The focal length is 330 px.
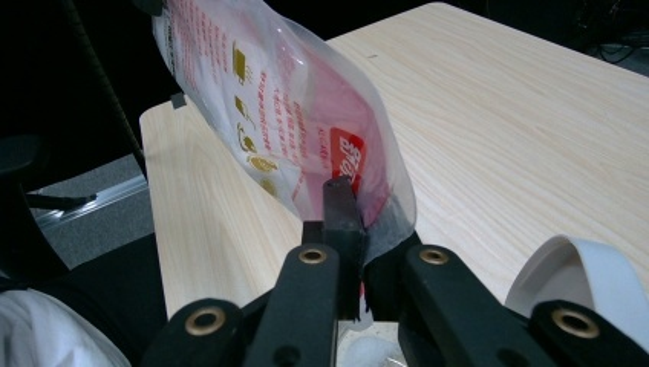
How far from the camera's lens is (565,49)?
18.44 inches

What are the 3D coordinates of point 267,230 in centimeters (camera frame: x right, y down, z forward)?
(-5.8, 4.8, 33.7)

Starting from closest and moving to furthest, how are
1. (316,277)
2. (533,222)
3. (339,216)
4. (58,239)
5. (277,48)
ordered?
(316,277) < (339,216) < (277,48) < (533,222) < (58,239)

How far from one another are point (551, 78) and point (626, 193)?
195mm

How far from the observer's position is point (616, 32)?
4.798 feet

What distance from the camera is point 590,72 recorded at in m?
0.42

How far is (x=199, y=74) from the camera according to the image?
17.4cm

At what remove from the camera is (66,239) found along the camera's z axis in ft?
3.94

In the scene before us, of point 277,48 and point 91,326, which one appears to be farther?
point 91,326

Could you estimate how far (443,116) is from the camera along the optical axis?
412mm

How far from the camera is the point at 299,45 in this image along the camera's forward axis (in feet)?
0.35

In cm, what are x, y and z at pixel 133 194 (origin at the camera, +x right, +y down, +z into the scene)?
(-74.5, 4.6, 129.8)

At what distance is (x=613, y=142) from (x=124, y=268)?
1.910ft

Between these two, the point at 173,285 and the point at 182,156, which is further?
the point at 182,156

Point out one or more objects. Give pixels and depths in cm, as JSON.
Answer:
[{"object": "red label", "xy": [348, 164], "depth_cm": 11.2}, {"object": "white lid", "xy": [570, 279], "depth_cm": 11.5}]

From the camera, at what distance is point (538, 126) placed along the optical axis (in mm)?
376

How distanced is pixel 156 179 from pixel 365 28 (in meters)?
0.45
